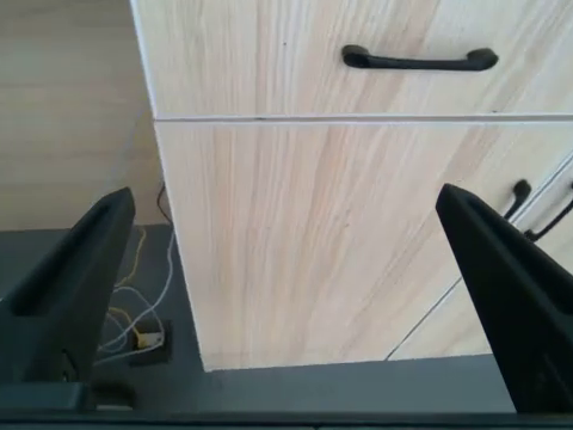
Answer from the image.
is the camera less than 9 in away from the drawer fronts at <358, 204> no
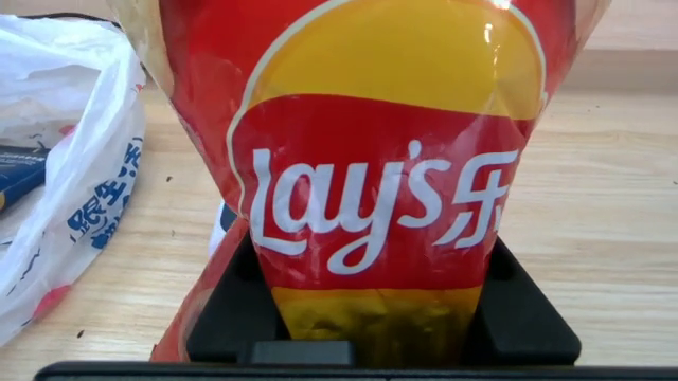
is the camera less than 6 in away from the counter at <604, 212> no
